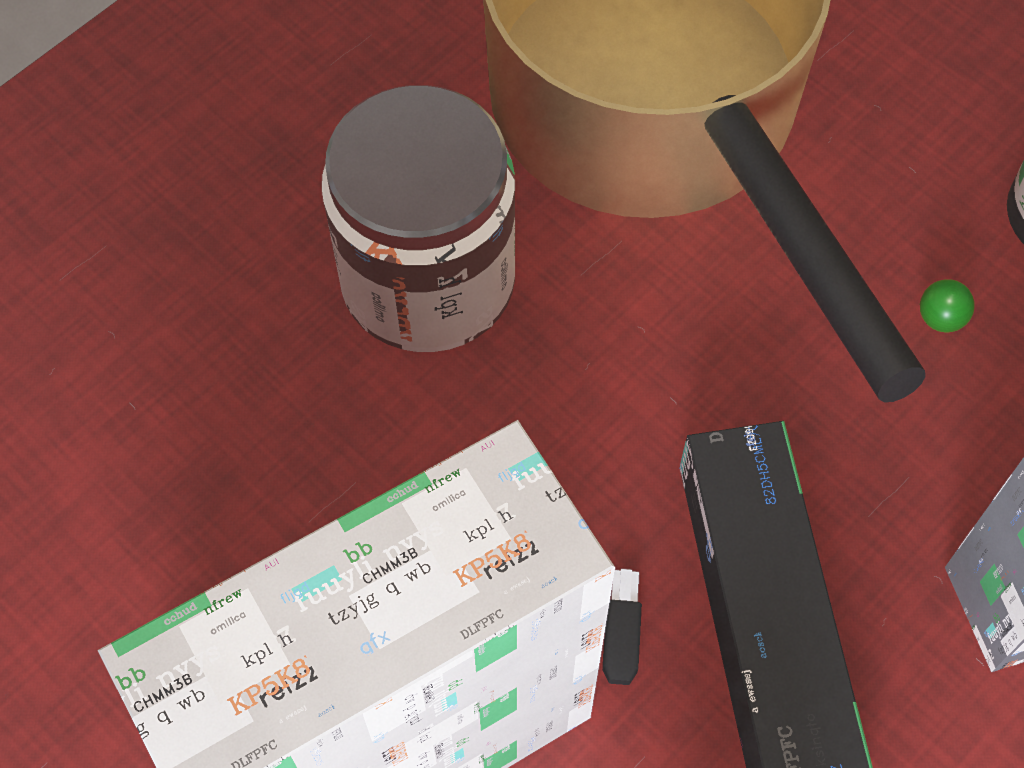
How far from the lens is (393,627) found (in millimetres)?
532

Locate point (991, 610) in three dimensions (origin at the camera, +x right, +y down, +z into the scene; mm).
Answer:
(210, 99, 713)

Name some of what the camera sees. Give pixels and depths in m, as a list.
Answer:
- plug (622, 629): 0.731 m

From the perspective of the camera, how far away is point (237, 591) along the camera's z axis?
53.7cm

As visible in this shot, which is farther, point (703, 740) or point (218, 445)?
point (218, 445)

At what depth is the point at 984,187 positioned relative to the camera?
84.5cm

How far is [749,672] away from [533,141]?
0.951 feet

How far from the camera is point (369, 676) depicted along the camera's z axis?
0.525 m

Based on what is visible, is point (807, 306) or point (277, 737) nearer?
point (277, 737)

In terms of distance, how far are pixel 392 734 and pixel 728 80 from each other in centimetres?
44.8

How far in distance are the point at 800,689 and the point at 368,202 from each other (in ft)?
0.919

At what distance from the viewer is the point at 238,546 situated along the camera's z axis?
2.497 ft

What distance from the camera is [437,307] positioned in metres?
0.758

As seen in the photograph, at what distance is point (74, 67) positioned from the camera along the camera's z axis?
0.880 metres

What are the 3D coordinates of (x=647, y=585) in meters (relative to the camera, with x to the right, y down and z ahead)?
(0.063, 0.093, 0.752)

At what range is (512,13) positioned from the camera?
0.878 m

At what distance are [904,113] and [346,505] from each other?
14.33 inches

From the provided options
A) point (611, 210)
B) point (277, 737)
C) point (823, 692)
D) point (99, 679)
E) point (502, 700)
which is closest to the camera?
point (277, 737)
